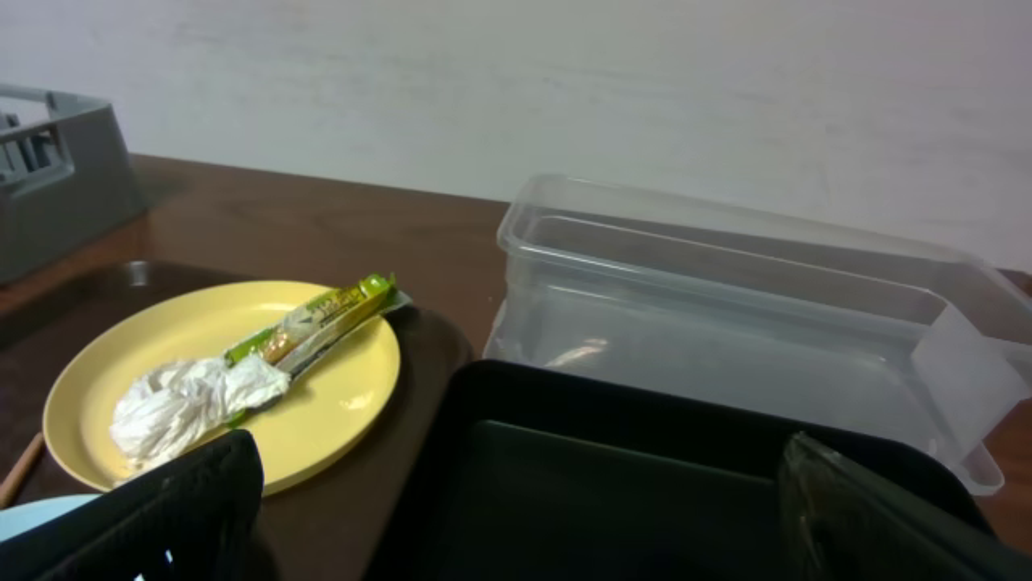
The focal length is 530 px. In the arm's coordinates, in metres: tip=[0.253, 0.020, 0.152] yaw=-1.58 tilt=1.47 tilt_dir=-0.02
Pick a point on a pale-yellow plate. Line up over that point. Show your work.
Pale-yellow plate: at (187, 328)
Going straight down, the gripper lands: below the image
Offset right in the image ≈ -0.211 m
Offset up in the image ≈ 0.224 m
Image right, in the arm's axes = (cos(yaw), sin(yaw)) = (cos(-1.58), sin(-1.58)) = (-0.009, -1.000)
Image up, in the arm's axes = (-sin(yaw), cos(yaw)) = (1.000, -0.009)
Move = offset right × image right + offset up × image up = -0.211 × (-0.009, -1.000) + 0.224 × (1.000, -0.009) = (0.226, 0.209) m
Target = tip + move = (0.253, 0.020) + (0.226, 0.209) = (0.479, 0.229) m
Distance to move = √(0.226² + 0.209²) = 0.308 m
Lined up to begin with (within 0.02 m)? 0.308 ≥ 0.02, so no
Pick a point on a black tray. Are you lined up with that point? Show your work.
Black tray: at (586, 478)
Going straight down, the gripper lands: below the image
Offset right in the image ≈ 0.052 m
Offset up in the image ≈ 0.135 m
Image right, in the arm's axes = (cos(yaw), sin(yaw)) = (cos(-1.58), sin(-1.58)) = (-0.009, -1.000)
Image up, in the arm's axes = (-sin(yaw), cos(yaw)) = (1.000, -0.009)
Move = offset right × image right + offset up × image up = 0.052 × (-0.009, -1.000) + 0.135 × (1.000, -0.009) = (0.135, -0.053) m
Target = tip + move = (0.253, 0.020) + (0.135, -0.053) = (0.388, -0.033) m
Distance to move = √(0.135² + (-0.053)²) = 0.145 m
Lined up (within 0.02 m)? 0.145 ≥ 0.02, so no
